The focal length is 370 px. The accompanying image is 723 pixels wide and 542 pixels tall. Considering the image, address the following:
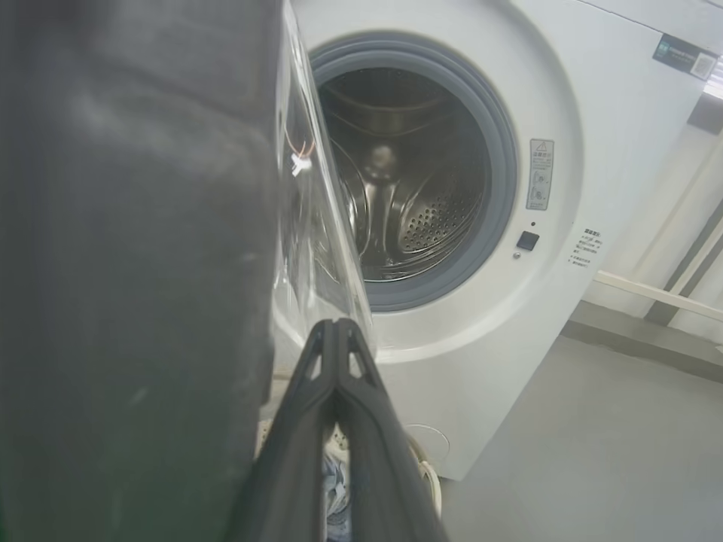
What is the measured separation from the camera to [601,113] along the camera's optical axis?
15.92 inches

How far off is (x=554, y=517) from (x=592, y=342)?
3.028 feet

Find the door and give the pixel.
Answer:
(90,264)

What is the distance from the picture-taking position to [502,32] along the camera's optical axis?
39.4 cm

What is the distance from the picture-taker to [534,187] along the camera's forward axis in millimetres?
457

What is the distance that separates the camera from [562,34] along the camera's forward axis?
1.241 ft

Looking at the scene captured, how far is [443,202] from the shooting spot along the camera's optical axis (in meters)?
0.827

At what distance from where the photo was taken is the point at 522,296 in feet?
1.641

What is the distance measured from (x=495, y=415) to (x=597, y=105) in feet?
1.452

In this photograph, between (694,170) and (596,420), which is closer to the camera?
(596,420)

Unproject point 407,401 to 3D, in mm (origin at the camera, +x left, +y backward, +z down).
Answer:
(-74, -574, 208)

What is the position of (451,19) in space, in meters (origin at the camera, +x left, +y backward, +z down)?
(-0.094, -0.394, -0.262)

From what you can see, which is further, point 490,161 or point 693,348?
point 693,348

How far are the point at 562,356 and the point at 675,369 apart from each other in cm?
56.0

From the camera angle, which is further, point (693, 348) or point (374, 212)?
point (693, 348)

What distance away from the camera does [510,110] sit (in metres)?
0.425

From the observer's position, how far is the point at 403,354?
549 mm

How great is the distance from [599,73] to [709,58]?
0.360 ft
